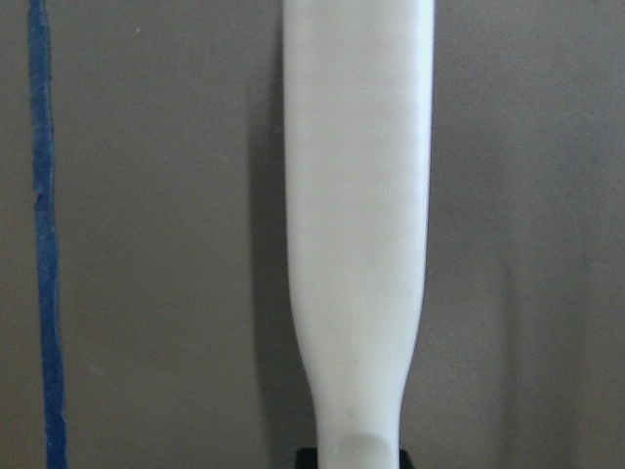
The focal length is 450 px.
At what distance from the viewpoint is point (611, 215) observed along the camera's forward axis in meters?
0.195

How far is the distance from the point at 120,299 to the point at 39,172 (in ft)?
0.220

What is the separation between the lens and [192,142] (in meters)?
0.199

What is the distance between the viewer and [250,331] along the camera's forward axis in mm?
204

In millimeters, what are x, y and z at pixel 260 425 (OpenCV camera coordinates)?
(-25, 88, 207)

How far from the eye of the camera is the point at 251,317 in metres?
0.204

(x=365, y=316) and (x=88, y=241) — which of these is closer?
(x=365, y=316)

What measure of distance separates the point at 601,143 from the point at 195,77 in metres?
0.177

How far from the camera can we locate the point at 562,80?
7.57 inches

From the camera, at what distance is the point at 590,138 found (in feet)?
0.635

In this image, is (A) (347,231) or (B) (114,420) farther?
(B) (114,420)

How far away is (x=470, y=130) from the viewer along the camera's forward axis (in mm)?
195

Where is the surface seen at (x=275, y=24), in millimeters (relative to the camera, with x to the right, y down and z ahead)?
(-16, -89, 194)

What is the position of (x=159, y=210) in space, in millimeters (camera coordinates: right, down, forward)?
(-69, -10, 202)

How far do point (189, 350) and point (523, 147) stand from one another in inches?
6.81

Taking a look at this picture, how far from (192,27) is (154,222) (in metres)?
0.086

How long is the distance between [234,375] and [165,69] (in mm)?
140

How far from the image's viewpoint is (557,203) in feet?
0.643

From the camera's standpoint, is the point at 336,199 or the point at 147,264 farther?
the point at 147,264

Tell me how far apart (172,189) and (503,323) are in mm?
159

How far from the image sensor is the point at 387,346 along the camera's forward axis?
0.098m
